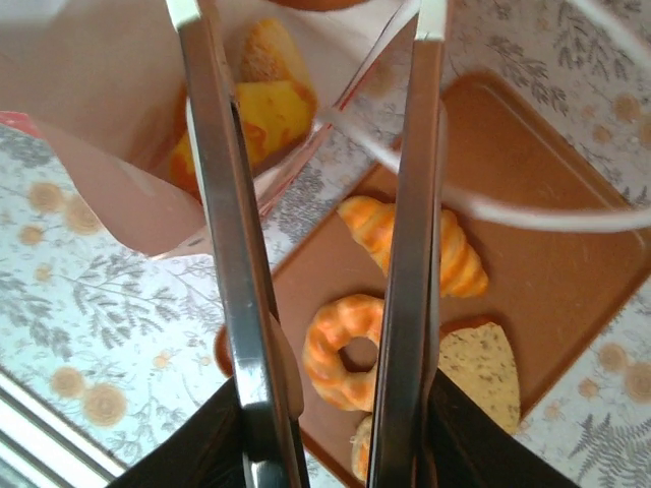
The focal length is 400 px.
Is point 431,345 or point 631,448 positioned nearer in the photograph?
point 431,345

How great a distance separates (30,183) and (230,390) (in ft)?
1.31

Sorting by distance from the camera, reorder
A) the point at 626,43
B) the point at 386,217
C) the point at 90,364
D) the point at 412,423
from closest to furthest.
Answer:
the point at 412,423 → the point at 386,217 → the point at 90,364 → the point at 626,43

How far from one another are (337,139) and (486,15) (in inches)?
7.72

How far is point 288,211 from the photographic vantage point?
1.243 ft

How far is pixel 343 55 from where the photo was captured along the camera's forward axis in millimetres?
365

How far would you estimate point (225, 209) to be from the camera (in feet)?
0.27

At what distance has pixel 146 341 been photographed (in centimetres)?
37.1

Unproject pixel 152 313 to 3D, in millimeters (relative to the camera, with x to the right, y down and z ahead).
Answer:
(-165, 62, 372)

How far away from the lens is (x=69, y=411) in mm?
367

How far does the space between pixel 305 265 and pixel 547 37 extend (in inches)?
13.11

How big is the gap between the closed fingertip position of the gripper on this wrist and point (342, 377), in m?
0.27

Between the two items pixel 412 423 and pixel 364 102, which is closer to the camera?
pixel 412 423

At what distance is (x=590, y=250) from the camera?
1.270 ft

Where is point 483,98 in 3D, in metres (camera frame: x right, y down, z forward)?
(0.153, -0.146, 0.385)

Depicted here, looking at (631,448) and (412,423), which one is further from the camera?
(631,448)

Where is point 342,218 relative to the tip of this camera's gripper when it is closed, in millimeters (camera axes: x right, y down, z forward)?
(12, -60, 272)

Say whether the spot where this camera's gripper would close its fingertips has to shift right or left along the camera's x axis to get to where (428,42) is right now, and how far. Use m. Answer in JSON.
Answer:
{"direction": "right", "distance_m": 0.023}

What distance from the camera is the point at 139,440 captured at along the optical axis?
0.37 metres

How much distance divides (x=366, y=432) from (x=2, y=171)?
41.3cm

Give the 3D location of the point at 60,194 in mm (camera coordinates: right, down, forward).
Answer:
(-251, -50, 370)

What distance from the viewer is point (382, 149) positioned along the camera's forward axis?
1.224 ft

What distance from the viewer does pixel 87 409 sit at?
0.37 meters

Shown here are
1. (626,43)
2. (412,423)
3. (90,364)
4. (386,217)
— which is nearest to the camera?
(412,423)

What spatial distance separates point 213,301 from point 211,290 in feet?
0.04

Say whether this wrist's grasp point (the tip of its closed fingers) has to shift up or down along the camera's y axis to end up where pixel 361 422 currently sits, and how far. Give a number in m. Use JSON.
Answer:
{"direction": "down", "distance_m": 0.129}

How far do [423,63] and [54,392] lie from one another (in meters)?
0.43
